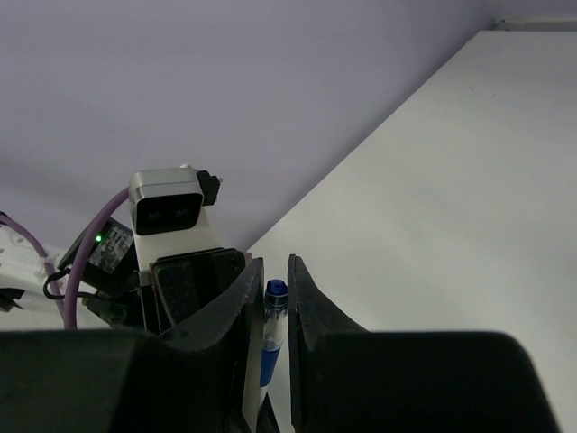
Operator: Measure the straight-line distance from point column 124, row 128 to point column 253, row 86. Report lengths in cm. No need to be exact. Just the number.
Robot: 25
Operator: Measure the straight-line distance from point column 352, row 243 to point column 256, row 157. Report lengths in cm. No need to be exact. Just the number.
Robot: 28
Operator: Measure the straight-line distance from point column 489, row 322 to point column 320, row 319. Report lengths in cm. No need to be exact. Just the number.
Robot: 35
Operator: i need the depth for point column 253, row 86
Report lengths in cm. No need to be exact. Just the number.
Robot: 65
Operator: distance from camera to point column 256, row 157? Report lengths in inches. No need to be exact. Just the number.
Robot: 28
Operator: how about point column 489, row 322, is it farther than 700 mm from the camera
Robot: Nope.
